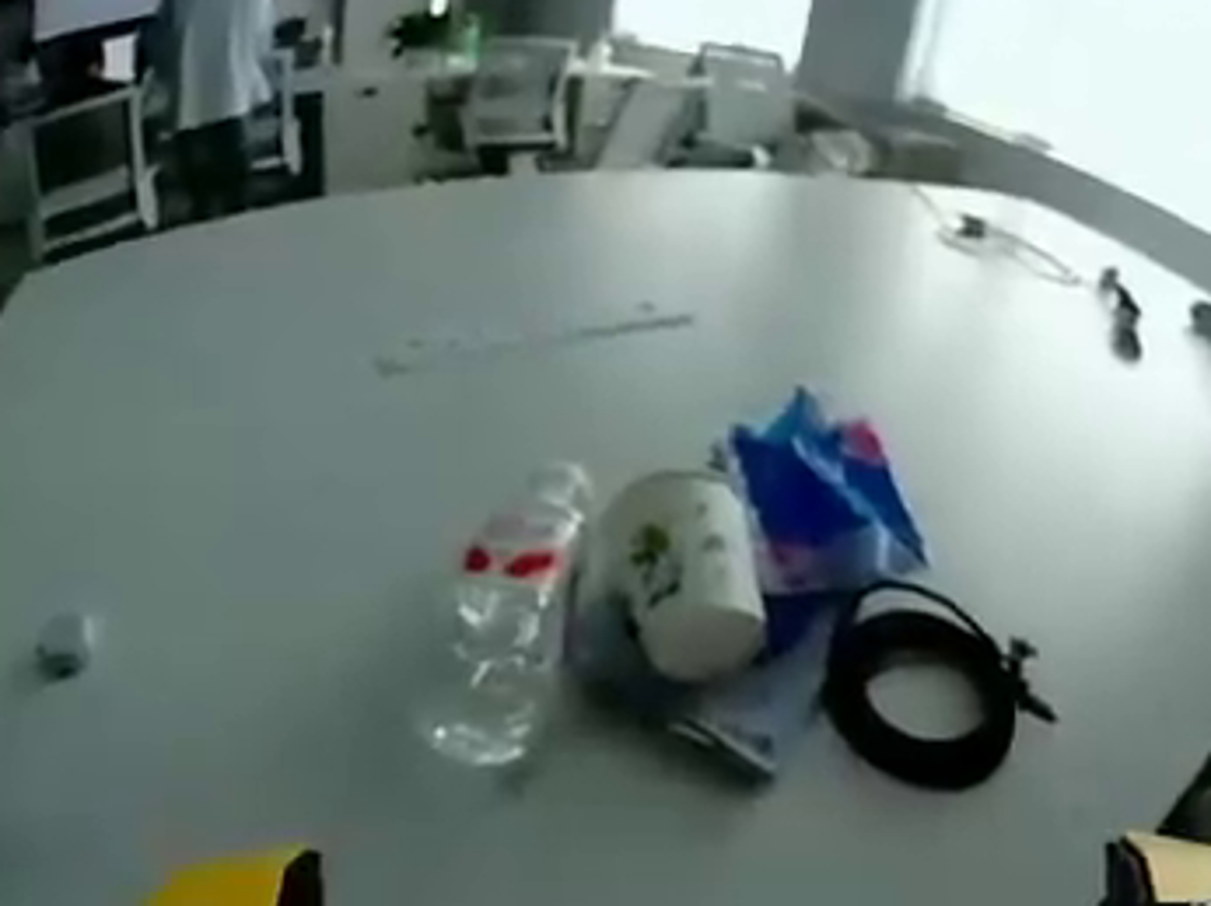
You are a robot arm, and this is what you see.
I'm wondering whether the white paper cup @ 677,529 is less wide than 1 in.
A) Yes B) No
B
